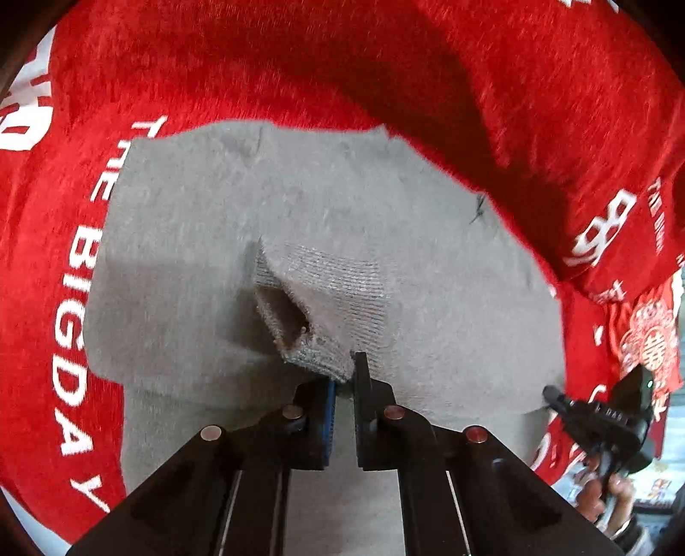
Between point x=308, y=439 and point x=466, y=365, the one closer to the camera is point x=308, y=439.
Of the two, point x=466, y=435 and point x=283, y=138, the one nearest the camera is point x=466, y=435.
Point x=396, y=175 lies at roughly 8.1in from the camera.
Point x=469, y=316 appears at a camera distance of 7.7in.
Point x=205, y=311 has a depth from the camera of 5.1in.
